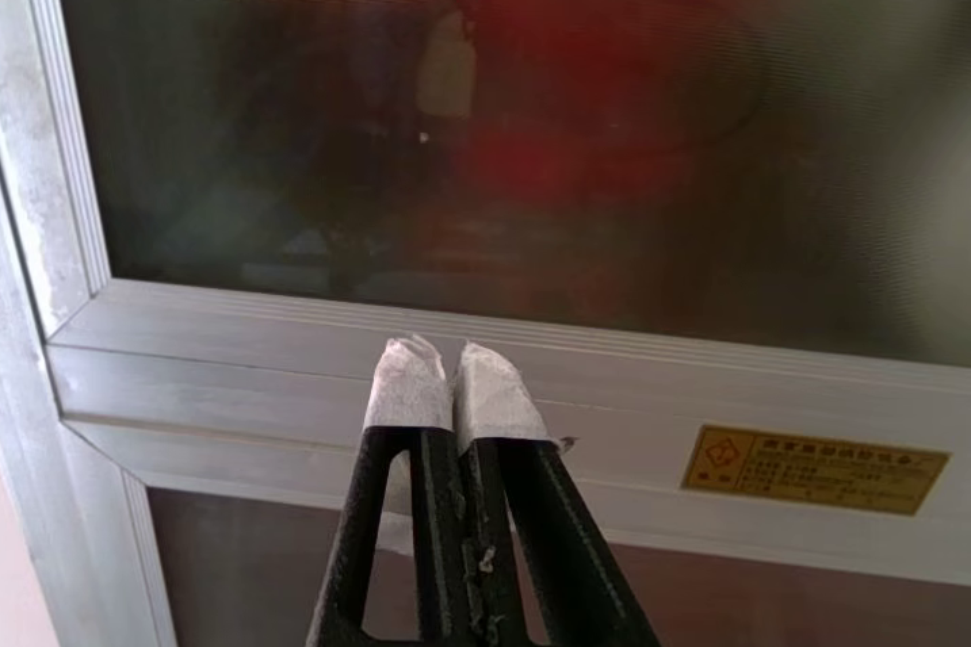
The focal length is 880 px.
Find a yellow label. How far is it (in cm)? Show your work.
Location: (813, 467)
Endpoints: (691, 456), (933, 485)
Size in pixels = √((933 - 691)² + (485 - 456)²) = 244 px
Real size ≈ 9.0 cm
Depth = focal length · real size / size in pixels = 880 · 9.0 / 244 = 32.5 cm
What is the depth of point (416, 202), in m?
0.29
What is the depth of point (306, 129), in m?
0.28
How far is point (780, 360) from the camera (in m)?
0.30
